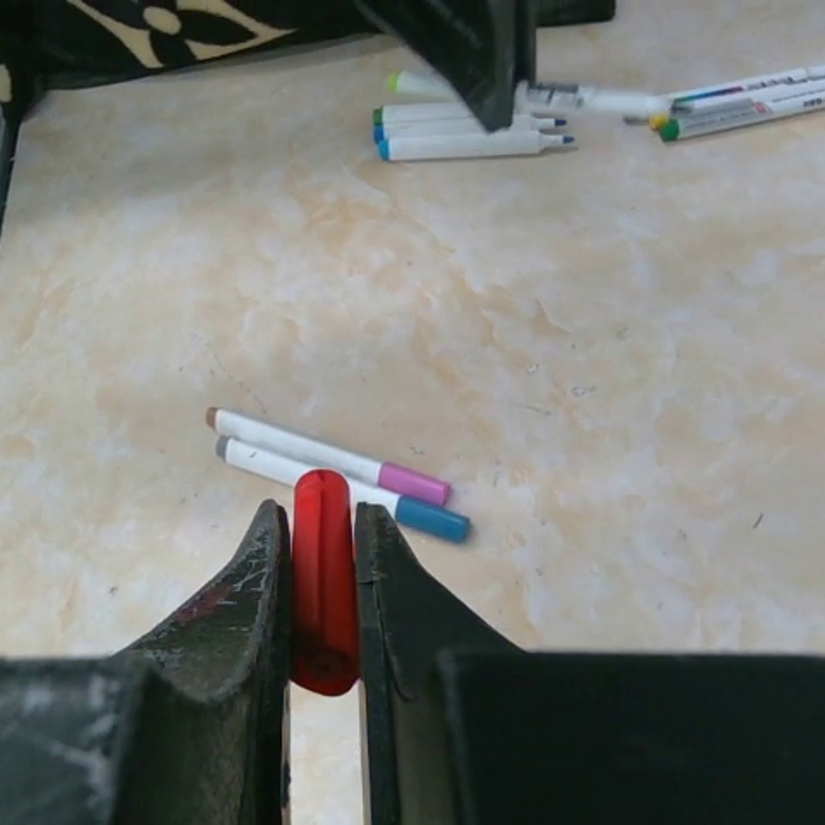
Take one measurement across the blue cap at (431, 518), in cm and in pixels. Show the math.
True size ≈ 3.2 cm
Edge pixels: (396, 507), (468, 531)
Size in the image = √((468 - 396)² + (531 - 507)²) = 76 px
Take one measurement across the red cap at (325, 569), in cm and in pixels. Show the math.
True size ≈ 4.0 cm
Edge pixels: (325, 470), (325, 695)
Size in the image = 695 - 470 = 225 px
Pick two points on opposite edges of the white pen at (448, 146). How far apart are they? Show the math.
True size ≈ 11.0 cm
Edge pixels: (380, 149), (573, 142)
Size in the image = √((573 - 380)² + (149 - 142)²) = 193 px
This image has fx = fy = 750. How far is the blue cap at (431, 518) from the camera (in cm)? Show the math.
Depth = focal length · true size / size in the image = 750 · 3.2 / 76 = 31.6 cm
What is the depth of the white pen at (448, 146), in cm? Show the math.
Depth = focal length · true size / size in the image = 750 · 11.0 / 193 = 42.7 cm
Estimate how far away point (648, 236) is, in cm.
38.2
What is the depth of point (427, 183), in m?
0.43
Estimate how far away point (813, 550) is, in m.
0.29
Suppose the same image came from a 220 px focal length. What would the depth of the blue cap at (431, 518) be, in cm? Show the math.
Depth = focal length · true size / size in the image = 220 · 3.2 / 76 = 9.3 cm
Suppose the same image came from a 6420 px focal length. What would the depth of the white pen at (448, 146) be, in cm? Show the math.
Depth = focal length · true size / size in the image = 6420 · 11.0 / 193 = 365.9 cm
